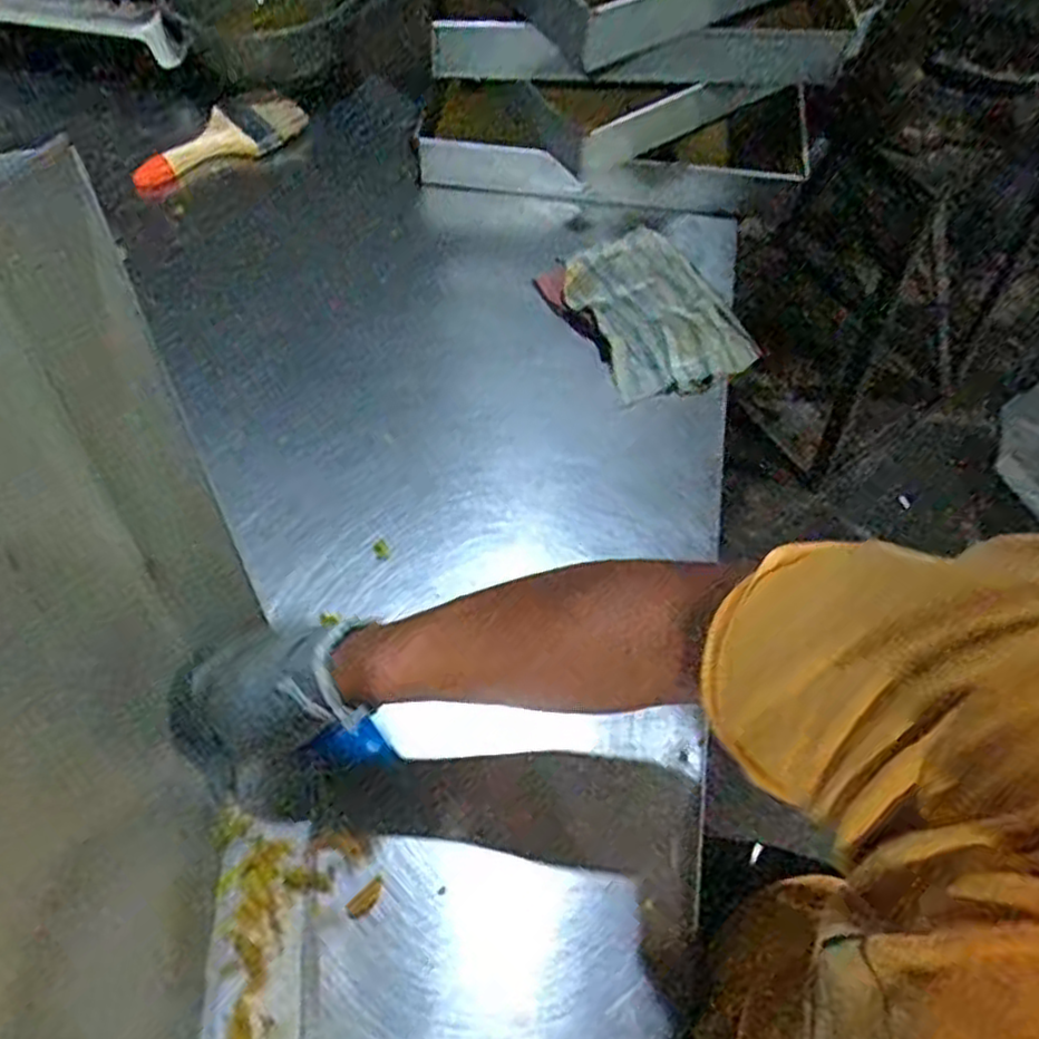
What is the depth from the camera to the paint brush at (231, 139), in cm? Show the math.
Edges: (131, 176), (309, 117)
Real size across the view ≈ 22.9 cm
Size in pixels = √((309 − 131)² + (176 − 117)²) = 188 px
Focal length ≈ 820 px
Distance from the camera = focal length × real size / size in pixels = 820 × 22.9 / 188 = 99.9 cm
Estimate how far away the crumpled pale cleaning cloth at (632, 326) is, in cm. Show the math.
Edges: (591, 246), (704, 391)
Real size across the view ≈ 20.4 cm
Size in pixels = √((704 − 591)² + (391 − 246)²) = 184 px
Distance from the camera = focal length × real size / size in pixels = 820 × 20.4 / 184 = 90.9 cm
